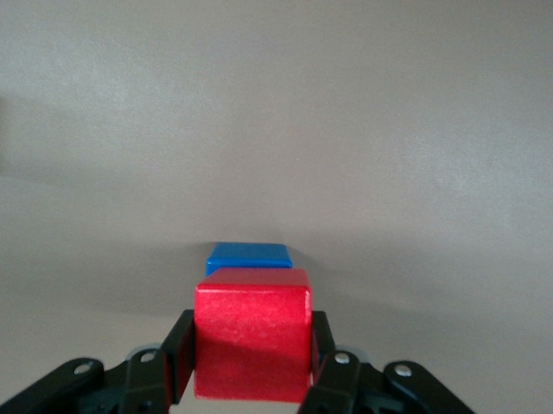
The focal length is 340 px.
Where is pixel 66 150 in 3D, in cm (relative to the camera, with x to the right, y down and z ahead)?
(-14.2, -3.9, 22.2)

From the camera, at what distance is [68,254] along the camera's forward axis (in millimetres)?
229

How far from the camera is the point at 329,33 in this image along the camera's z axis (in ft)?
0.736

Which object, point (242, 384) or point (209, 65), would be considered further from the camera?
point (209, 65)

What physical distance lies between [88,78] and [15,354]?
0.657 feet

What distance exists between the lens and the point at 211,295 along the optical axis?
142 mm

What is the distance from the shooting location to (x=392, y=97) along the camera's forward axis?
0.760 ft

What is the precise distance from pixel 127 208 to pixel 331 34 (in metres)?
0.182

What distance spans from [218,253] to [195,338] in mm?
68

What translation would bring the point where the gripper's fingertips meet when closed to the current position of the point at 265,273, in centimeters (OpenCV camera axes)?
(0.4, -2.7, 0.3)

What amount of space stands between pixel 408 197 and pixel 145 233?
18.7cm

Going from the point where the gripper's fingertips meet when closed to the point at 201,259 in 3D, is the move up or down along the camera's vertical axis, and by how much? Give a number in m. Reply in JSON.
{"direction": "up", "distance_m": 0.024}

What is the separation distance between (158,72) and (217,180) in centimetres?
8.1

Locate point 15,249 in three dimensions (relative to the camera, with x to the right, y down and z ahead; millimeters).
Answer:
(-181, 28, 227)

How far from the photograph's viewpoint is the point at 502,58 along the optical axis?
23.3cm

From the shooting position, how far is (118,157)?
225mm

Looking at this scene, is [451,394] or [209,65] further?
[209,65]

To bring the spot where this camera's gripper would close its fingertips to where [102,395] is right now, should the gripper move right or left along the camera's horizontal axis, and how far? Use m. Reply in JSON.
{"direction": "left", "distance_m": 0.044}

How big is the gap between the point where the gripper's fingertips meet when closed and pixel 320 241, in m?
0.093

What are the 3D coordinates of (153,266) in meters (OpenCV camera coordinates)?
(-0.088, 0.041, 0.234)

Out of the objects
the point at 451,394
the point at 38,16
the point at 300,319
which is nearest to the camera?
the point at 451,394

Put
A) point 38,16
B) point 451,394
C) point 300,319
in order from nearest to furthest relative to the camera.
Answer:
1. point 451,394
2. point 300,319
3. point 38,16

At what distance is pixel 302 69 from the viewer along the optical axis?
8.89 inches

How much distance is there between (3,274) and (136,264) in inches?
3.59

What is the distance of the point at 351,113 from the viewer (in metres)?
0.231

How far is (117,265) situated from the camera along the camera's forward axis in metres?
0.232
